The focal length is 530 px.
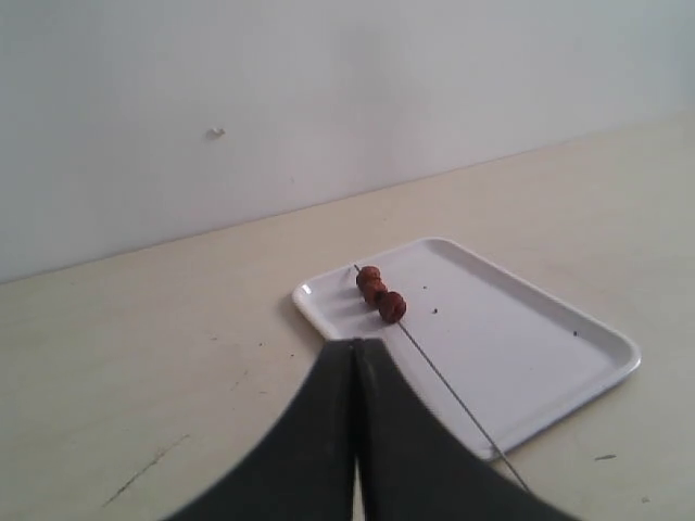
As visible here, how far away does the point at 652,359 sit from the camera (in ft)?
1.340

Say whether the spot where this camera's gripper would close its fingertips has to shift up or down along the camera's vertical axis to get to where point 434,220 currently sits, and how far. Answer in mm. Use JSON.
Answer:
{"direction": "up", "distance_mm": 51}

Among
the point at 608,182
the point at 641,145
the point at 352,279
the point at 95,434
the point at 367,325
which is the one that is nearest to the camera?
the point at 95,434

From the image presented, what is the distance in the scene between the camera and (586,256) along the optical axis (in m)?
0.550

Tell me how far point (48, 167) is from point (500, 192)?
0.545 metres

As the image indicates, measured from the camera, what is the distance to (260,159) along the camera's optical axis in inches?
26.81

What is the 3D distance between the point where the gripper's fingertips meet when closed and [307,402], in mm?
33

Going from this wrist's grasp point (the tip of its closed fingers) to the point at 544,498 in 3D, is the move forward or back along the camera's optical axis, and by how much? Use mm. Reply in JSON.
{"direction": "forward", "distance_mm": 196}

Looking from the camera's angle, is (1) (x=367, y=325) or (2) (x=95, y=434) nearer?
(2) (x=95, y=434)

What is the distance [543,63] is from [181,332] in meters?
0.632

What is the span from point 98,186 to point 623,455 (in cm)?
56.9

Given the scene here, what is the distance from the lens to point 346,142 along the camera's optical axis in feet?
2.364

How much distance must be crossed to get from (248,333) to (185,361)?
58mm

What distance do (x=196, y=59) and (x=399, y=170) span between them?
31.6 centimetres

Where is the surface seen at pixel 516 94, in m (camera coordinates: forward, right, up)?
(0.797, 0.253, 0.210)

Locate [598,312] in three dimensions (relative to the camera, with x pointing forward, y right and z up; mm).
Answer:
(466, 219, -66)

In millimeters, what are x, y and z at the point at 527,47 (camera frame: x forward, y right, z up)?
(768, 259, 270)

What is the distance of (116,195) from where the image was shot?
0.629 m

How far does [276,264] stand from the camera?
0.598m

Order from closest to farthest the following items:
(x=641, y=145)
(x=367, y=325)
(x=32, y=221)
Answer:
(x=367, y=325) < (x=32, y=221) < (x=641, y=145)

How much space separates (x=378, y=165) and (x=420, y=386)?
0.411m

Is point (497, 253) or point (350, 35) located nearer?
point (497, 253)

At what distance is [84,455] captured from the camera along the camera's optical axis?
378mm

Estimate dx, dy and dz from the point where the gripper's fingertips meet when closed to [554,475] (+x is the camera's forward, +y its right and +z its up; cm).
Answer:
(20.9, 12.5, -11.4)

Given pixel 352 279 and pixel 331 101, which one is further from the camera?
pixel 331 101

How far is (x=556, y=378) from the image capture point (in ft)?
1.313

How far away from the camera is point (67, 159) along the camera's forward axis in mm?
591
